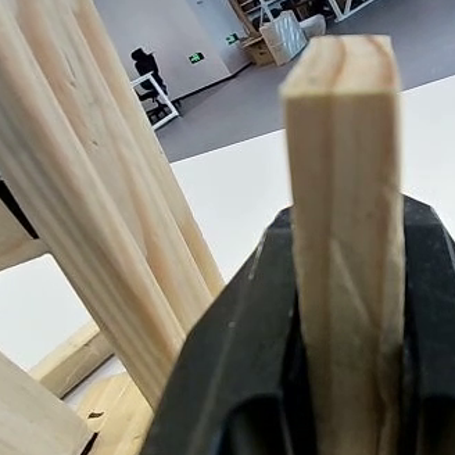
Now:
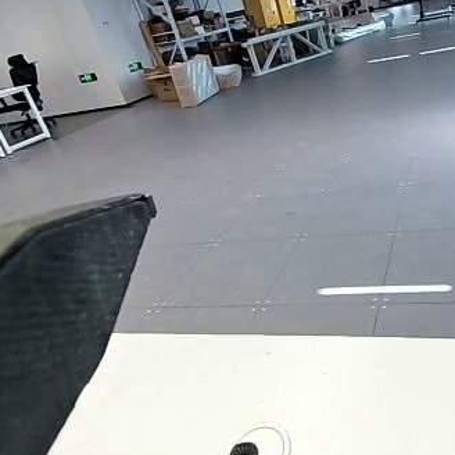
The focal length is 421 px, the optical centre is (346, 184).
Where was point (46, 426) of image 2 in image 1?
on the gripper
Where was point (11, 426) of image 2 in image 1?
on the gripper
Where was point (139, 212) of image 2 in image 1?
on the gripper
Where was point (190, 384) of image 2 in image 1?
hidden
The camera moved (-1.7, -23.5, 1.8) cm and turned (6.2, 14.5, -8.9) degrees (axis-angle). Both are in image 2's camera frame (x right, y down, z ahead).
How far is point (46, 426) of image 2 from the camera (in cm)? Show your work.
Same point in image 1: it moves with the camera, so can't triangulate
Depth by eye ≈ 6.4 cm
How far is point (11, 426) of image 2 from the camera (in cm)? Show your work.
Same point in image 1: it moves with the camera, so can't triangulate
Depth by eye ≈ 5.8 cm
